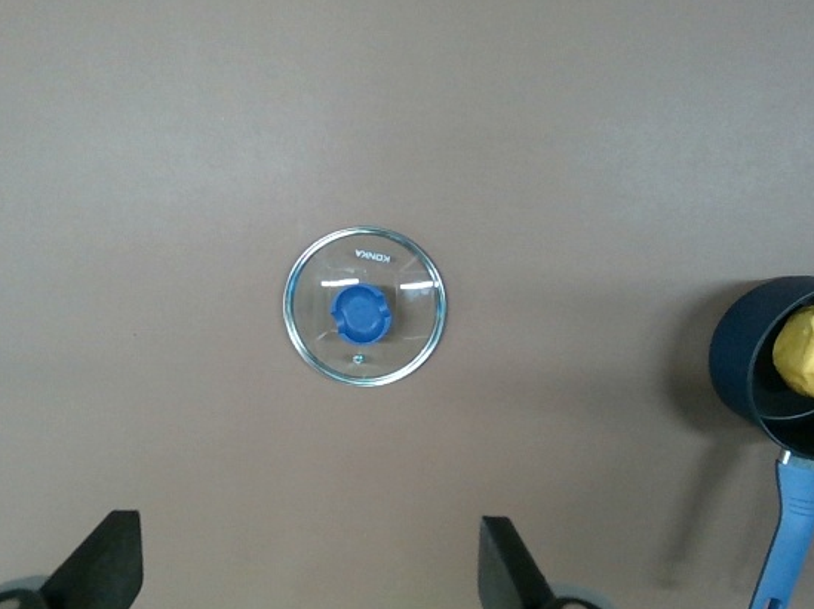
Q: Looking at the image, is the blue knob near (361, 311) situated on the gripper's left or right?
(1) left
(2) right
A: (2)
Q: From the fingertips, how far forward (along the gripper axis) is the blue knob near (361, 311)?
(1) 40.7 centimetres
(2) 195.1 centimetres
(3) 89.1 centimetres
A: (1)
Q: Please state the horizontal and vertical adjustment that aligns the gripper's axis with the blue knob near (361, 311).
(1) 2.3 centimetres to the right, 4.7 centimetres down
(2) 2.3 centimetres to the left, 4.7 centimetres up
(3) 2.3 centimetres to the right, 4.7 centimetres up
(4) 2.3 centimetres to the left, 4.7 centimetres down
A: (3)
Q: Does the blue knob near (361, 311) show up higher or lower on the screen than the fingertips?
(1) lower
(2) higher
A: (2)
